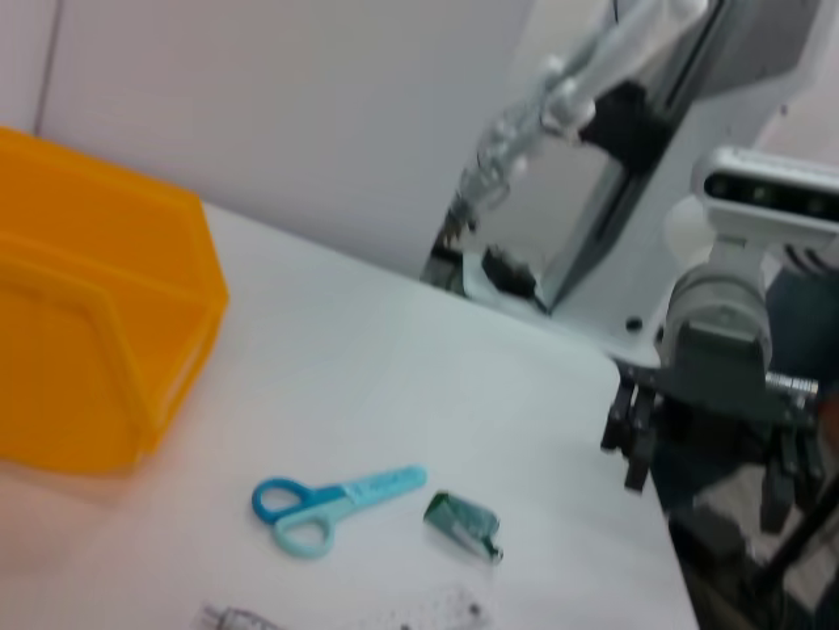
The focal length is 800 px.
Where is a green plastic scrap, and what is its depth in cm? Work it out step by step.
Pixel: (464, 521)
Edge pixels: (429, 504), (492, 537)
Apparent size = sqrt((492 - 429)^2 + (537 - 504)^2) = 71 px
True size ≈ 4.1 cm
Depth = focal length * true size / apparent size = 800 * 4.1 / 71 = 46.2 cm
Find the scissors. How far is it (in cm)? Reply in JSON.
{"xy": [328, 504], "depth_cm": 44.3}
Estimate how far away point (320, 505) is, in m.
0.440
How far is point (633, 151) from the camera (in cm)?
191.5
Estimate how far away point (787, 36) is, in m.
1.763
